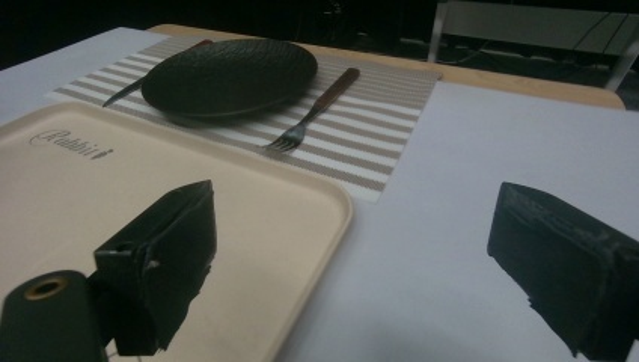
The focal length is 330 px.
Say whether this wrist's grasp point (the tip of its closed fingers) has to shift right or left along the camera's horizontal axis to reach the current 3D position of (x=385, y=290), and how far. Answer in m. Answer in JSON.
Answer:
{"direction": "right", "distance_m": 0.032}

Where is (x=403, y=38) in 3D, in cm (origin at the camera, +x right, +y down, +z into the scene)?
(51.7, -87.3, 200.5)

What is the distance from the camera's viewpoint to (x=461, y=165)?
0.29 meters

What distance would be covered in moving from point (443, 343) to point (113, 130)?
36.2 centimetres

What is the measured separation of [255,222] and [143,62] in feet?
1.25

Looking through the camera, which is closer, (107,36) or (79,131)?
(79,131)

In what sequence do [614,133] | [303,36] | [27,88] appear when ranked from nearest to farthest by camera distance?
[614,133] < [27,88] < [303,36]

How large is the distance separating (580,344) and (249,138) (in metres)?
0.30

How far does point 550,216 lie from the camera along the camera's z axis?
71 mm

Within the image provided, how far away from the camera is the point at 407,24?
6.318 ft

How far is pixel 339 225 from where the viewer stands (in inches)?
9.40

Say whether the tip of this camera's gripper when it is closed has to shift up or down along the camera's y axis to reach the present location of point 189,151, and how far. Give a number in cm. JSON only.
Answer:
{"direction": "up", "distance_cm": 3.4}

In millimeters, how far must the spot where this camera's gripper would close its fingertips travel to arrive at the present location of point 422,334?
118

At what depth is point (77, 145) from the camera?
1.076 ft

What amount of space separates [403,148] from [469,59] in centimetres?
185.2

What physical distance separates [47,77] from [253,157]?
1.285 feet

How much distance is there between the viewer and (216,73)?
426mm

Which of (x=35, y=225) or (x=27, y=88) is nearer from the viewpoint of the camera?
(x=35, y=225)

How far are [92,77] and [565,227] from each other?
55.5 centimetres

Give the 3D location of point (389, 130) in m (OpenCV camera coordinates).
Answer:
(0.071, -0.051, 0.330)

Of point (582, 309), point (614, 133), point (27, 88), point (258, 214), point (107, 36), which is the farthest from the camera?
point (107, 36)

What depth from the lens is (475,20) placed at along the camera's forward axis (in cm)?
148.9

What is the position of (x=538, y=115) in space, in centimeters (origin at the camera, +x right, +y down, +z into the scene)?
(23.1, -6.8, 34.1)

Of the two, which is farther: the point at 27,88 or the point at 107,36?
the point at 107,36

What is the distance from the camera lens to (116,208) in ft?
0.86

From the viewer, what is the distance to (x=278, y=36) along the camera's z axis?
5.250ft

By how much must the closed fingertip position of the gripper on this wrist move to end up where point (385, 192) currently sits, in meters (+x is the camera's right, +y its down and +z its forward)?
(0.045, 0.003, 0.154)
